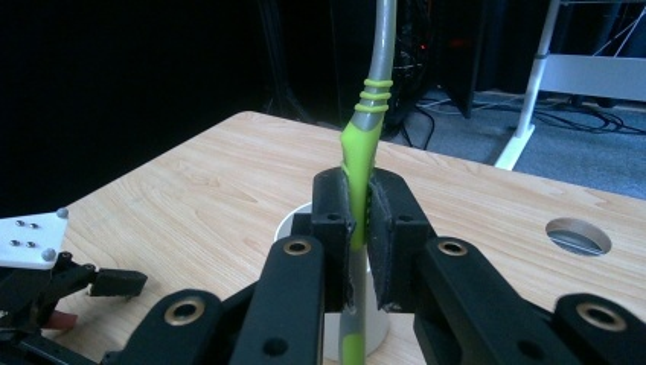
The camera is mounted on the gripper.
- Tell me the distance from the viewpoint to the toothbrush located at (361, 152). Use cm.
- 9.4 cm
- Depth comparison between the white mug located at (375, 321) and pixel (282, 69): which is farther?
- pixel (282, 69)
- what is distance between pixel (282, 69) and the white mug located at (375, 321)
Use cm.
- 150.5 cm
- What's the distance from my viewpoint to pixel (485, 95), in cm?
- 196.8 cm
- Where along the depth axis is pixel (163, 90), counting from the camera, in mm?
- 1157 mm
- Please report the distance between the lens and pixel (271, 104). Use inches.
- 63.8 in
